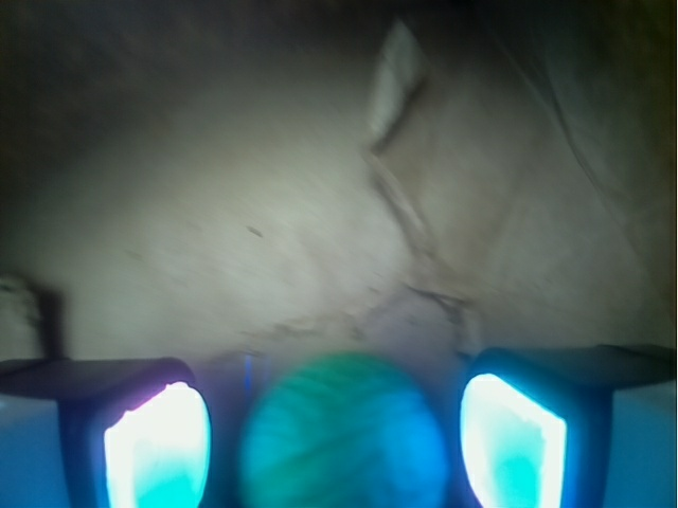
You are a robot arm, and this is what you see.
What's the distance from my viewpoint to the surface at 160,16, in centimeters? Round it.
Maybe 10 cm.
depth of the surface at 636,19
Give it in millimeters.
Roughly 88 mm from the viewpoint.
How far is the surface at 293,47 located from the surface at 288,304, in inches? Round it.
They're about 3 in apart.
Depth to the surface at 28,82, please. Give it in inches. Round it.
It's 4 in away.
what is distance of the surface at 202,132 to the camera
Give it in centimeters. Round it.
Approximately 10 cm.
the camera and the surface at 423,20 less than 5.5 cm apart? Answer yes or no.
No
